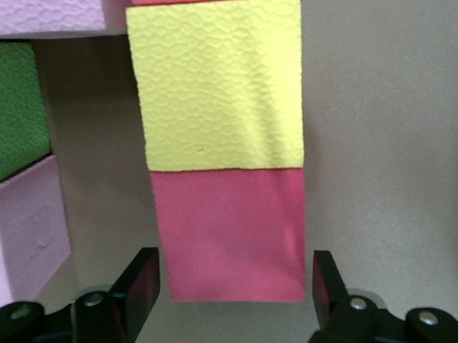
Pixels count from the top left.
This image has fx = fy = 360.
please estimate depth for the red block
(Unit: m) -> 0.144
What left/right and up/down correction puts the red block dead ahead of the jaws in m? Count right and down as positive. -> [-0.001, -0.026]
